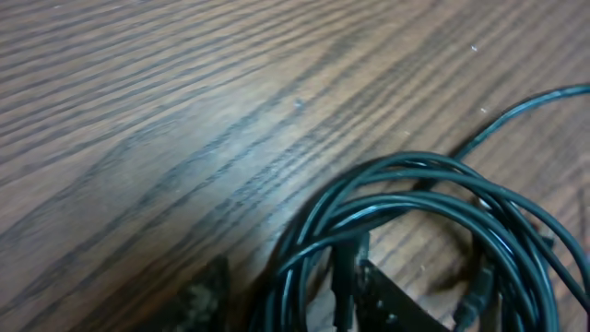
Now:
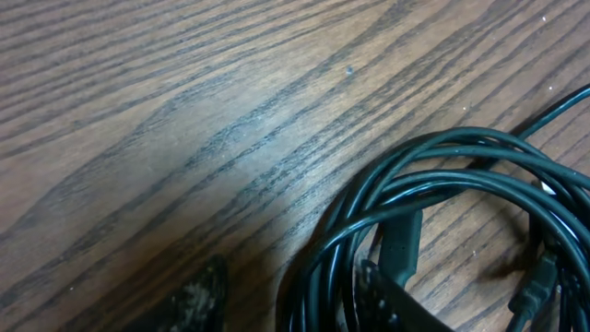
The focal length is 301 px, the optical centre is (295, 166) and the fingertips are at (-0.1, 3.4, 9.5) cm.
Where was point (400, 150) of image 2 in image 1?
[348, 176]
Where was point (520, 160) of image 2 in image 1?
[457, 180]
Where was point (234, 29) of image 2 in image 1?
[185, 69]
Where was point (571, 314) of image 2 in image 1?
[509, 318]
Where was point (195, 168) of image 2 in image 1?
[150, 205]
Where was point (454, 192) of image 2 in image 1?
[397, 213]
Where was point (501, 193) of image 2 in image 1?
[440, 212]
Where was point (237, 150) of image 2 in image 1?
[191, 185]
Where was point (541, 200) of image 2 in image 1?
[477, 216]
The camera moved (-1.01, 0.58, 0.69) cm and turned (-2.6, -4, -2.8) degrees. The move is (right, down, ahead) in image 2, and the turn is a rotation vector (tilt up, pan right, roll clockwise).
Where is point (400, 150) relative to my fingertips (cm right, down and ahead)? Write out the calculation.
In image 1: (348, 176)
Lens distortion: small
Without the rotation = (348, 176) rotated by (2.6, 4, 2.8) degrees = (370, 166)
Parallax in x = 370 - 400 = -30 px
Pixels from centre = 370 - 295 = 75 px
Depth = (focal length × move right - pixels from centre × move ahead) / parallax = (301 × (-1.01) - 75 × 0.69) / (-30) = (-304.01 - 51.75) / (-30) = -355.76 / (-30) = 11.9 cm
Right of the camera = (x - centre x) × depth / focal length = (400 - 295) × 11.9 / 301 = 4.2 cm
Down from the camera = (y - centre y) × depth / focal length = (150 - 166) × 11.9 / 301 = -0.6 cm
Offset = (right, down, depth) - fingertips = (4.2, -0.6, 11.9) - (-0.1, 3.4, 9.5) = (4.3, -4.0, 2.4) cm
Would closing now pinch that exact spot? no
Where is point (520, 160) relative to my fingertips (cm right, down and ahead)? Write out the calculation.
In image 1: (457, 180)
Lens distortion: small
Without the rotation = (457, 180) rotated by (2.6, 4, 2.8) degrees = (484, 175)
Parallax in x = 484 - 520 = -36 px
Pixels from centre = 484 - 295 = 189 px
Depth = (focal length × move right - pixels from centre × move ahead) / parallax = (301 × (-1.01) - 189 × 0.69) / (-36) = (-304.01 - 130.41) / (-36) = -434.42 / (-36) = 12.1 cm
Right of the camera ≈ 9.2 cm
Down from the camera ≈ -0.2 cm
Offset = (right, down, depth) - fingertips = (9.2, -0.2, 12.1) - (-0.1, 3.4, 9.5) = (9.3, -3.6, 2.6) cm
Would closing now pinch that exact spot? no
